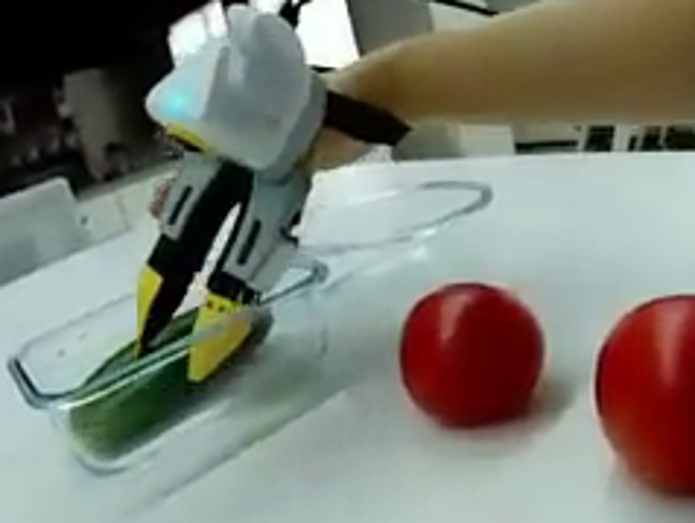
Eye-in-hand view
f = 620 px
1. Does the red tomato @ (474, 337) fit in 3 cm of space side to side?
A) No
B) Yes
A
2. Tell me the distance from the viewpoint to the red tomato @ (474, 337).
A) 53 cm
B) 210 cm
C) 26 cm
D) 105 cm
C
